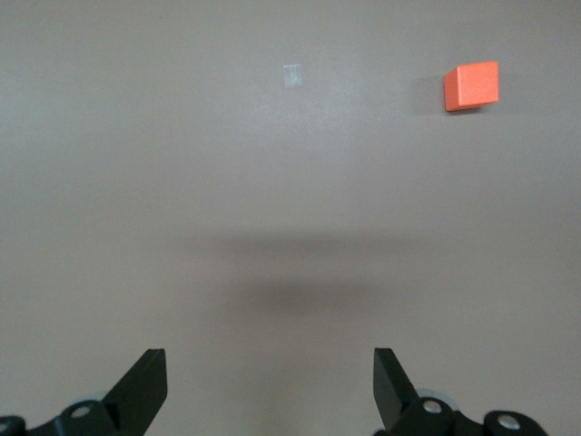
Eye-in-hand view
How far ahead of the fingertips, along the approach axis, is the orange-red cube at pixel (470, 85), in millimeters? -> about 305 mm
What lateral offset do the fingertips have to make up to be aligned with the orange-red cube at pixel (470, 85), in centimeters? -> 23.8 cm to the right
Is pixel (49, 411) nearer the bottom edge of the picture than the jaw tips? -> yes
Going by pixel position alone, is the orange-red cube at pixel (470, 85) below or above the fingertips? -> above
